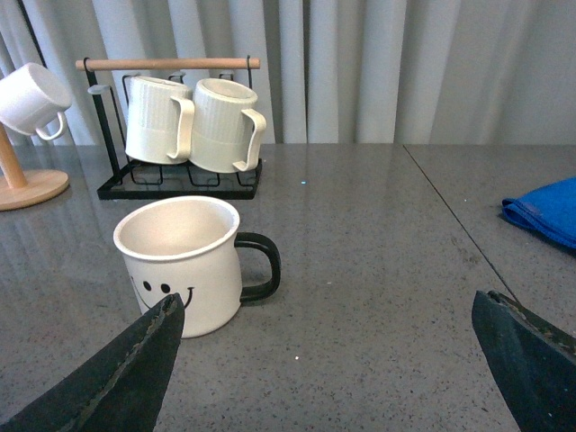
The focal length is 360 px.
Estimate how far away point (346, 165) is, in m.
0.617
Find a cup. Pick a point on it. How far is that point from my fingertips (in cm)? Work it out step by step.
Where the fingertips would meet: pixel (316, 300), depth ≈ 10.0 cm
Cup: pixel (176, 243), depth ≈ 31.4 cm
Forward = object depth − fingertip depth = 31.4 − 10.0 = 21.4 cm
Right of the fingertips ≈ -10.6 cm
Down from the fingertips ≈ -0.2 cm
Distance = √(forward² + right² + down²) = √(21.4² + (-10.6)² + (-0.2)²) = 23.9 cm
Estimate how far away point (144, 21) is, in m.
0.620
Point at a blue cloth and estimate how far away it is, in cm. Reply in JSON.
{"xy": [544, 211], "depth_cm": 40.1}
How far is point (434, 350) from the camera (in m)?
0.274
